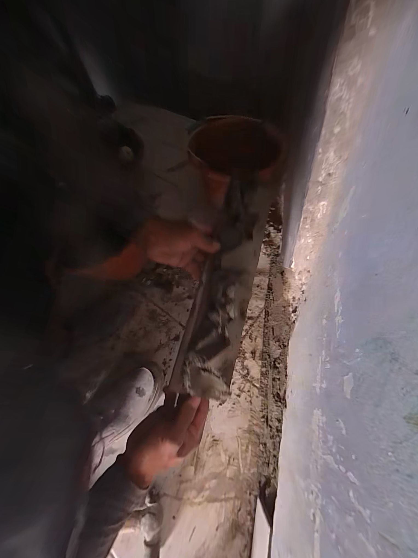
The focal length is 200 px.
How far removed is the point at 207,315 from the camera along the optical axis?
30.7 centimetres

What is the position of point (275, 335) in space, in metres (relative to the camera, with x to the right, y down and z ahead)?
(0.159, 0.136, 0.491)

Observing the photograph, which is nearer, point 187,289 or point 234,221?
point 234,221

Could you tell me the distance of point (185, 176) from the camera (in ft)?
2.599

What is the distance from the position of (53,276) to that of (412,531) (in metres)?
0.562

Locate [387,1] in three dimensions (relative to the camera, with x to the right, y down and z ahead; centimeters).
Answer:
(20.3, -31.5, 23.2)

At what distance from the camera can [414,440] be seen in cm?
11.4

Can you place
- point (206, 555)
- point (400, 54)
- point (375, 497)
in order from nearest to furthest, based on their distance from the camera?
point (375, 497), point (400, 54), point (206, 555)

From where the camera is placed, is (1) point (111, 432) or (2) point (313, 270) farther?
(1) point (111, 432)

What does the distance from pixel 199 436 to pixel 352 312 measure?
258 mm

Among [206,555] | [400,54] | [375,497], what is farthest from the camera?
[206,555]

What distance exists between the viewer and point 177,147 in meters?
0.874

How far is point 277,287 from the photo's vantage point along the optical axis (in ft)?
1.825

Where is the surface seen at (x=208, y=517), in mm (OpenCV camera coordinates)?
(0, 452, 388)

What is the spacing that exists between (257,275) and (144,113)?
3.379ft

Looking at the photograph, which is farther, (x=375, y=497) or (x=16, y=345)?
(x=16, y=345)

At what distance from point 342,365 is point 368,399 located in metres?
0.047

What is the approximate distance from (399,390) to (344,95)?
14.03 inches

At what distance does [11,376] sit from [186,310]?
38.4 cm

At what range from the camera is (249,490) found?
40.1cm

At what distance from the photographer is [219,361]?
287 millimetres

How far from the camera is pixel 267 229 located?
0.641 meters

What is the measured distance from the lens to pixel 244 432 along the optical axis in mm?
442
